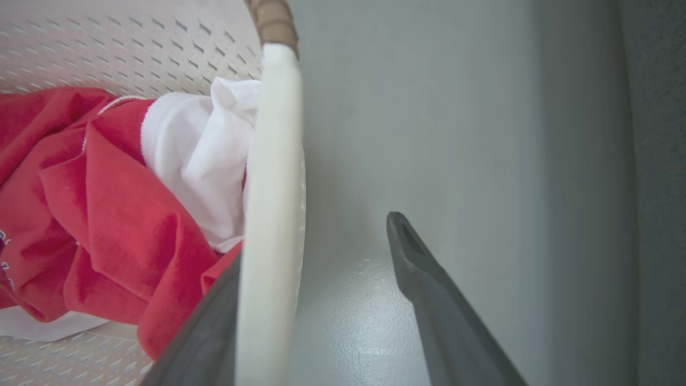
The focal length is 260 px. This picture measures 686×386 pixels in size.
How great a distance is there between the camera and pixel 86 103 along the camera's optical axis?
0.570 feet

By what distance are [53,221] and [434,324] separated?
22.4 cm

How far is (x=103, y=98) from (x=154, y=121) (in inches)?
2.97

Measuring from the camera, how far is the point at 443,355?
0.060 meters

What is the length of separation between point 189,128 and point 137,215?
0.055 m

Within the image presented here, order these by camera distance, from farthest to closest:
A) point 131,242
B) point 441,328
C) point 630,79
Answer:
point 630,79 > point 131,242 > point 441,328

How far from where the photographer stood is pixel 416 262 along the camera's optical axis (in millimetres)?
79

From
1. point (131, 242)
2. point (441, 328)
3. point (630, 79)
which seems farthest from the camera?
point (630, 79)

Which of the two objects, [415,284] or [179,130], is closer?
[415,284]

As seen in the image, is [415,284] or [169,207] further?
[169,207]

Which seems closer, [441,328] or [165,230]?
[441,328]

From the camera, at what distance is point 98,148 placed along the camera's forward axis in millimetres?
133

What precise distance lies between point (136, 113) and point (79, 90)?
7.2 cm

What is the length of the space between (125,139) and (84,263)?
0.270 feet

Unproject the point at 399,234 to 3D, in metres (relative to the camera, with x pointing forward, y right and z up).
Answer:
(0.091, 0.020, -0.007)

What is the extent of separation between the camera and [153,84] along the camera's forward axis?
17.1cm

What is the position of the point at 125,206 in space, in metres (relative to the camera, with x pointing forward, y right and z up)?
(0.128, -0.110, 0.004)

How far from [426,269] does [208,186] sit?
0.127 m

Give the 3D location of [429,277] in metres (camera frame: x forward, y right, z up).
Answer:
(0.074, 0.024, -0.018)

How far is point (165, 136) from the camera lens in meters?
0.139

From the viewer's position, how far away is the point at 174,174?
0.145 meters

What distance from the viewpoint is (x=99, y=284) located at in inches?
6.17

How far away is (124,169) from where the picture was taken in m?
0.131
